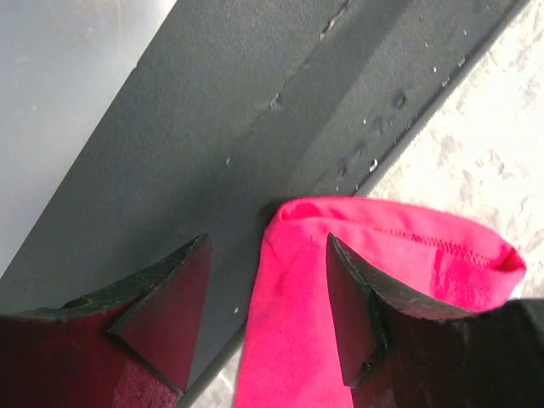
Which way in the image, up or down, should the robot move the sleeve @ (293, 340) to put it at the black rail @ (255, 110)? up
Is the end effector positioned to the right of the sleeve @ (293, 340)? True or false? false
